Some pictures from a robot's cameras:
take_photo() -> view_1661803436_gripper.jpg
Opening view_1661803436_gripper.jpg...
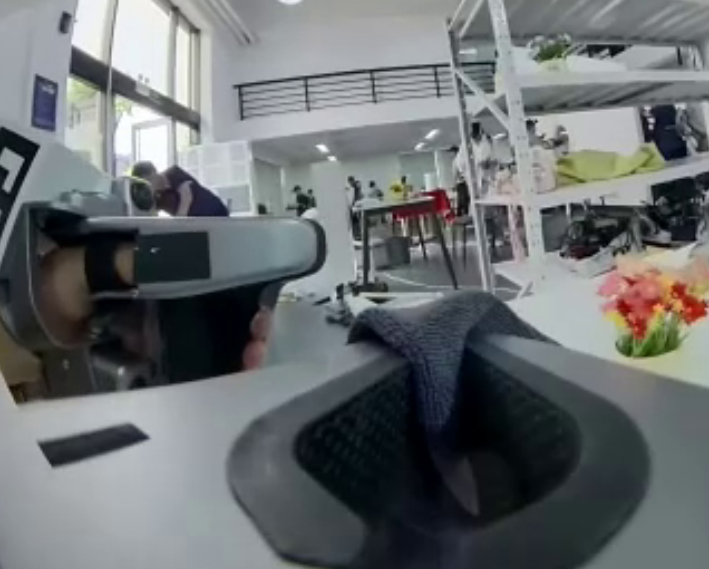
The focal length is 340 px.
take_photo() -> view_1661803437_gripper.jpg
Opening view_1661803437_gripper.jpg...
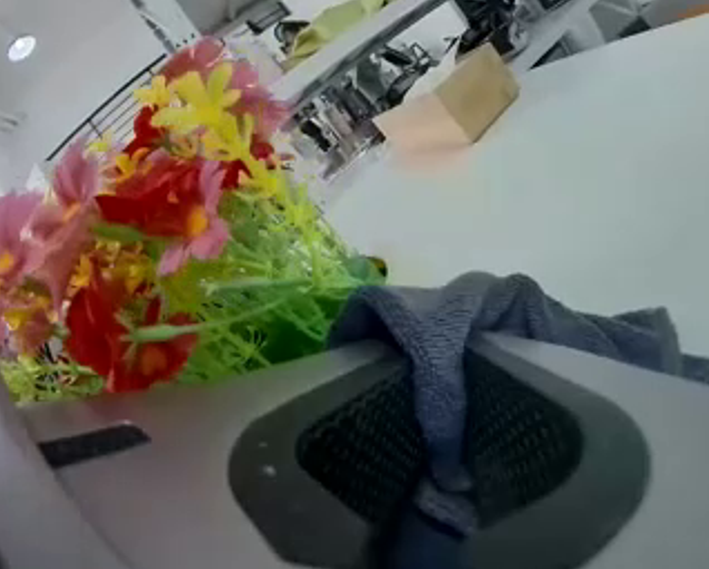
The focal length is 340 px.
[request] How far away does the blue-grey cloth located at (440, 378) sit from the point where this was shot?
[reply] Approximately 0.10m.
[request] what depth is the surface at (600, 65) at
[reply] Approximately 0.25m.
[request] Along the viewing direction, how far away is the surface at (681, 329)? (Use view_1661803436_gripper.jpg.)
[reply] Approximately 0.35m.
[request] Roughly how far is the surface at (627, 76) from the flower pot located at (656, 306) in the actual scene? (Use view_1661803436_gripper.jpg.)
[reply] Approximately 1.14m.
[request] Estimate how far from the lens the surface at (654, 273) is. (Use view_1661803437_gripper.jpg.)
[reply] Approximately 0.13m.
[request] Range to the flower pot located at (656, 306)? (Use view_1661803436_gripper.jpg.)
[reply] Approximately 0.33m.
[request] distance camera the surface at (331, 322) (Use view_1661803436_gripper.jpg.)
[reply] Approximately 2.53m.
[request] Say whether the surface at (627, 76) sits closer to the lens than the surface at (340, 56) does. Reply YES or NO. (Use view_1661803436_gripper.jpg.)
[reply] YES.
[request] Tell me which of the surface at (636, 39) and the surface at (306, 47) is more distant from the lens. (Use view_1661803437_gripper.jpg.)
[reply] The surface at (306, 47).
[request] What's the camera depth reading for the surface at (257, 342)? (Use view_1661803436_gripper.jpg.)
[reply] Approximately 0.19m.
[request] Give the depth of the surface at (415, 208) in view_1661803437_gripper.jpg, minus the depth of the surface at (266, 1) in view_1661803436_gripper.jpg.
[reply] -5.15m.
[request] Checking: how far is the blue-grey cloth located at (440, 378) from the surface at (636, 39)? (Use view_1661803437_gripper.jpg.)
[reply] Approximately 0.42m.
